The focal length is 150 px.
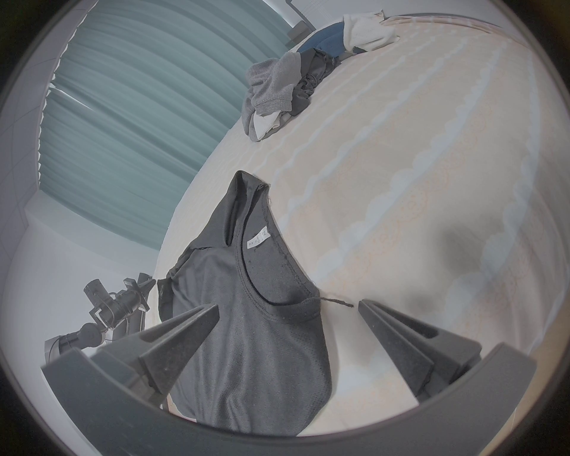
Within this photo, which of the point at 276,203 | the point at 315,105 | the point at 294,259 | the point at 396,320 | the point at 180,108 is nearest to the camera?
the point at 396,320

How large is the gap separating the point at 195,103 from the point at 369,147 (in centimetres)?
162.6

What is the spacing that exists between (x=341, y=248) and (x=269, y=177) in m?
0.17

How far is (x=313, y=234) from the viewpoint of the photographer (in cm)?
13.5

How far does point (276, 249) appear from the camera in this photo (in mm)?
161

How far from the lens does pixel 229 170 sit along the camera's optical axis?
41.4 cm

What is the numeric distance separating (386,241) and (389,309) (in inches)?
1.68

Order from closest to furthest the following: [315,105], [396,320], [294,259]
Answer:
[396,320]
[294,259]
[315,105]

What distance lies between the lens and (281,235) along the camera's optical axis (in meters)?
0.16

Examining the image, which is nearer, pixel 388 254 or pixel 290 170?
pixel 388 254

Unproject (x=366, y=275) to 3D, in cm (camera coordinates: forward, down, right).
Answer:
(9.1, 3.1, 5.4)

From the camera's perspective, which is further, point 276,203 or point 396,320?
point 276,203

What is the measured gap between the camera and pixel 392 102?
126 millimetres

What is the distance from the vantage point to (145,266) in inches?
72.00

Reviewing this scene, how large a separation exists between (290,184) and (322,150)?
57 mm

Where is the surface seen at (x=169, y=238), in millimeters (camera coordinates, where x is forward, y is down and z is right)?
(830, 61, -720)

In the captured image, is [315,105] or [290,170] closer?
[290,170]

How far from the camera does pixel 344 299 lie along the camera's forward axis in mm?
95

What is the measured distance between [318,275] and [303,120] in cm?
26.7

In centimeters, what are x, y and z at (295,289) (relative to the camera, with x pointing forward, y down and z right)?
(12.5, 5.2, 1.0)

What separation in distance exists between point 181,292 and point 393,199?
426mm

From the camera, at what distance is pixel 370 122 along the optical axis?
0.14 metres

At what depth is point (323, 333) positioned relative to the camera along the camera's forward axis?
0.09m
